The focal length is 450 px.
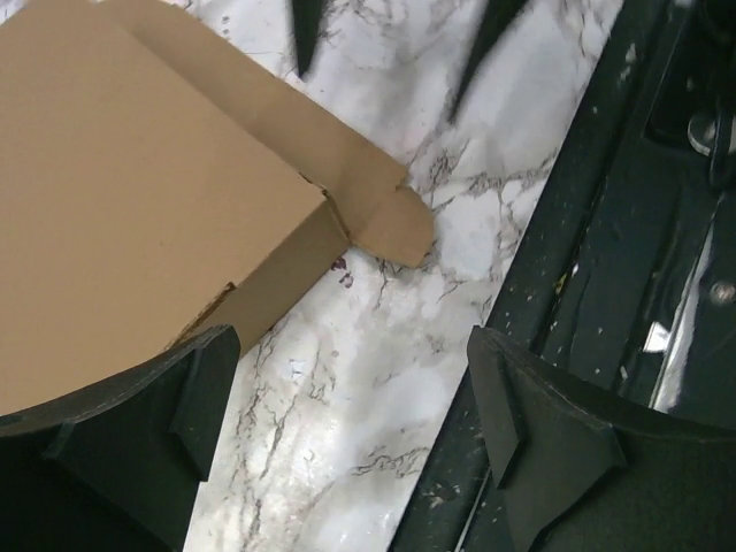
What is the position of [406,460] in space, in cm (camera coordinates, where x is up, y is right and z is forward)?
(-9.5, 1.8, 23.8)

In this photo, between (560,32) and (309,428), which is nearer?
(309,428)

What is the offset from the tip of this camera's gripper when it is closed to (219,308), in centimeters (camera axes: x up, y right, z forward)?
(0.6, -6.5, 6.3)

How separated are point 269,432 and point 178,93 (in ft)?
0.647

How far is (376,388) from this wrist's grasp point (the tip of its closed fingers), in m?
0.110

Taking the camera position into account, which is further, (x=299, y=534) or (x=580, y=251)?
(x=580, y=251)

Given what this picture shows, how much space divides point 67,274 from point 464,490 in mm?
230

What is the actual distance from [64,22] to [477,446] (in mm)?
358

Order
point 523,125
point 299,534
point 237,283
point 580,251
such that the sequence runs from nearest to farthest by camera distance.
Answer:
1. point 237,283
2. point 299,534
3. point 580,251
4. point 523,125

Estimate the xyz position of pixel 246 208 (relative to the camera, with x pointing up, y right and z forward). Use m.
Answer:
(0.036, -0.062, 0.222)

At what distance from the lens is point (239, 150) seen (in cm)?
23.3

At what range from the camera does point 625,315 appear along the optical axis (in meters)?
0.245

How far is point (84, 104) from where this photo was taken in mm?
259

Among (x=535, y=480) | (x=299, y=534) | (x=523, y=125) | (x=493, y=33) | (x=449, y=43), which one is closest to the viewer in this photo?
(x=535, y=480)

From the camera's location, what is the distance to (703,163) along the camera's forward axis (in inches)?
10.34

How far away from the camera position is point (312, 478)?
0.241 metres

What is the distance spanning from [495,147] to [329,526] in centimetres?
24.1

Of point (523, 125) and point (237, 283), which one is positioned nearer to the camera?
point (237, 283)

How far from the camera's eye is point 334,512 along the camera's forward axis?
0.771ft

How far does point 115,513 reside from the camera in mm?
81

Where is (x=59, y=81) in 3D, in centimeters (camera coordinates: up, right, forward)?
(12.0, -18.8, 26.7)

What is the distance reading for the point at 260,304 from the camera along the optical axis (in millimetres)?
238

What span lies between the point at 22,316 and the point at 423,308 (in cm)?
20.8

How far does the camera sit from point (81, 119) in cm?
25.6

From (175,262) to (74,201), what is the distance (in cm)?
7.5

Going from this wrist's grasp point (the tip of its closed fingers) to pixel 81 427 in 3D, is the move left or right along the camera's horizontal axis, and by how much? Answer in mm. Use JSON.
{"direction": "left", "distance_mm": 40}

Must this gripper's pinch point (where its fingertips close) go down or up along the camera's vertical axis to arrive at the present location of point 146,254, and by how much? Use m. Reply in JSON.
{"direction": "up", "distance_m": 0.032}
